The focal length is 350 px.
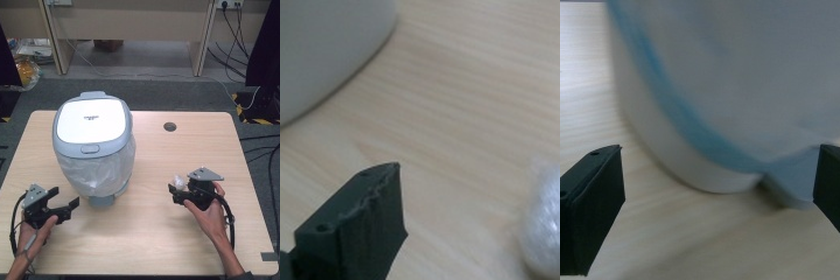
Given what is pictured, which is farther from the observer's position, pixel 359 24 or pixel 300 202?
pixel 359 24

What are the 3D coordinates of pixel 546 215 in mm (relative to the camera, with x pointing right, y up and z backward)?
(50, -30, -132)

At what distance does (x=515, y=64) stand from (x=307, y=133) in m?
0.136

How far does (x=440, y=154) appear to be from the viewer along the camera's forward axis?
19.0 cm

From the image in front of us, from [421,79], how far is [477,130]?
0.060 m

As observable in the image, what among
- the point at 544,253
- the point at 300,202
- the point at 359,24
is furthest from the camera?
the point at 359,24

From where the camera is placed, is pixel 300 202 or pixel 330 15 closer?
pixel 300 202

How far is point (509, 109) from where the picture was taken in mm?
203

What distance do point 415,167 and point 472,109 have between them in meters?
0.051

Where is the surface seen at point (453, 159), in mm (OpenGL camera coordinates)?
(18, -10, -186)

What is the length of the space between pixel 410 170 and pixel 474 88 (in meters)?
0.071

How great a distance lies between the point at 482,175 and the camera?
0.577 feet

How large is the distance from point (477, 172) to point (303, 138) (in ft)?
0.339

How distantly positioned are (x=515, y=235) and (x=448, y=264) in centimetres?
3.2

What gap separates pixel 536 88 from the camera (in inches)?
8.30

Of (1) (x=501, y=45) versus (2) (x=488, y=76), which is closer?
(2) (x=488, y=76)

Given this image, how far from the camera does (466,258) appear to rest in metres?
0.149

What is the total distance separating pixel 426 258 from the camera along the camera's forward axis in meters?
0.153

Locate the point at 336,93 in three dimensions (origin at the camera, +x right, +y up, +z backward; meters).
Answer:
(-0.051, 0.029, -0.238)

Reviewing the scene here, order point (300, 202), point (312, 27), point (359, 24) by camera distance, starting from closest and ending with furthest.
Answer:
1. point (300, 202)
2. point (312, 27)
3. point (359, 24)

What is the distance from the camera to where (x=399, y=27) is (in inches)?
11.03

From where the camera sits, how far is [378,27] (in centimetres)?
25.4

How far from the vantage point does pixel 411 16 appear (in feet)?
0.950
